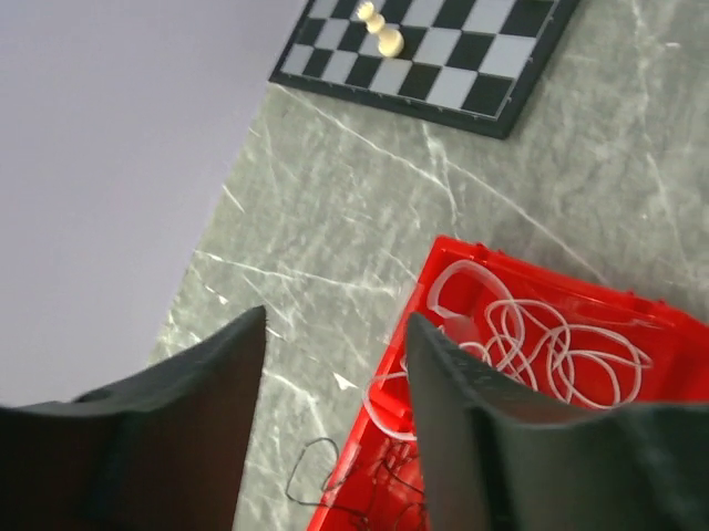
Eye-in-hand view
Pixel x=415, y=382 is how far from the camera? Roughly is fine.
Around 5 in
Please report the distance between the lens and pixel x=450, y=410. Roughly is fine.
Around 3 in
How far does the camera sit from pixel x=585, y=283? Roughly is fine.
Around 9 in
